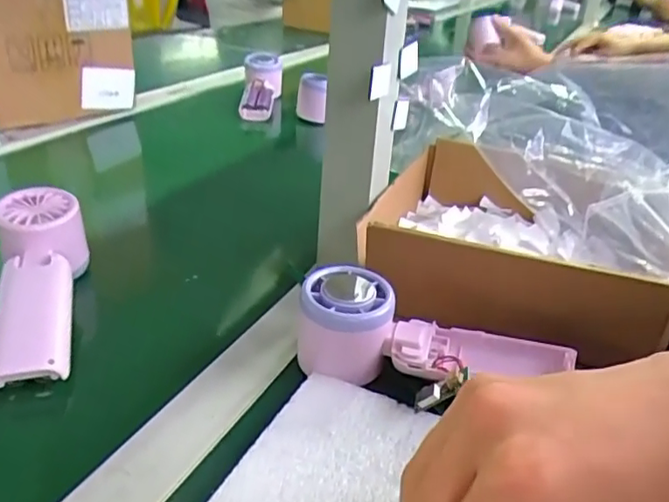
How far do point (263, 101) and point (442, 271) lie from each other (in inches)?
20.40

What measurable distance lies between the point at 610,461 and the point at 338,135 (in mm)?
285

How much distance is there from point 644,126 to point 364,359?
29.0cm

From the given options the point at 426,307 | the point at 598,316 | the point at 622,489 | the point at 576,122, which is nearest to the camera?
the point at 622,489

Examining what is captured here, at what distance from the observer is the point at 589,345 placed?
0.387 m

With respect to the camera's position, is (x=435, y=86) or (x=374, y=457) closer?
(x=374, y=457)

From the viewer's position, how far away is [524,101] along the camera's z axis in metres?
0.493

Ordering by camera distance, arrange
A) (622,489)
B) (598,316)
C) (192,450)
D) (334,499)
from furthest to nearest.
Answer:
(598,316)
(192,450)
(334,499)
(622,489)

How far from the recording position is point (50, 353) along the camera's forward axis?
13.84 inches

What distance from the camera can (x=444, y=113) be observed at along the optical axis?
51.5cm

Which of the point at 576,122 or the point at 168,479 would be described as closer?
the point at 168,479

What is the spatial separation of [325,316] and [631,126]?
11.74 inches

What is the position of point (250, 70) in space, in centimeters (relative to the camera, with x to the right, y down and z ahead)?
(-12.4, -26.9, 90.7)

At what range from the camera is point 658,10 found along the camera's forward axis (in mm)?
2404

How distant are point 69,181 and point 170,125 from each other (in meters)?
0.169

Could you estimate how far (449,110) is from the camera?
505mm

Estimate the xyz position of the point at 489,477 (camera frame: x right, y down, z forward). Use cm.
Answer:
(4.6, 6.8, 18.0)

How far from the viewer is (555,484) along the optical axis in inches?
6.84

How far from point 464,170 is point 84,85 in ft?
1.611

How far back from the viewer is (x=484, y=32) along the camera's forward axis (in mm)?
1086

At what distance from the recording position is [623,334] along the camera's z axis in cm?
37.6

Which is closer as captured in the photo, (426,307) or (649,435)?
(649,435)

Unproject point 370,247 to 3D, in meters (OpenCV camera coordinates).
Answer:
(0.024, -0.002, 0.403)
